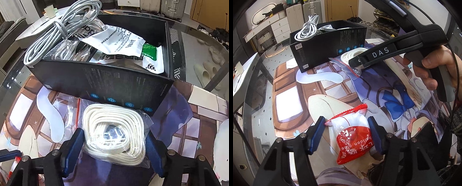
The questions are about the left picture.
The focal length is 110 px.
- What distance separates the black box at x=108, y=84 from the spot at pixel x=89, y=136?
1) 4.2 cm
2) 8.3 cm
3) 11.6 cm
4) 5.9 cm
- 4
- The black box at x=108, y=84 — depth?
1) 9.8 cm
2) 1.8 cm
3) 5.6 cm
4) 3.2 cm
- 1
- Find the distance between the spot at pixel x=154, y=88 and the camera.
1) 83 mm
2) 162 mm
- 1
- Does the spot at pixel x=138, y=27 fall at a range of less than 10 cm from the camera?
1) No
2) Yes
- 1
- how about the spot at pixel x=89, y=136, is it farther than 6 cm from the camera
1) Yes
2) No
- 1
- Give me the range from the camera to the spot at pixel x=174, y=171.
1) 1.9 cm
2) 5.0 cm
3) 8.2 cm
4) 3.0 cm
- 2
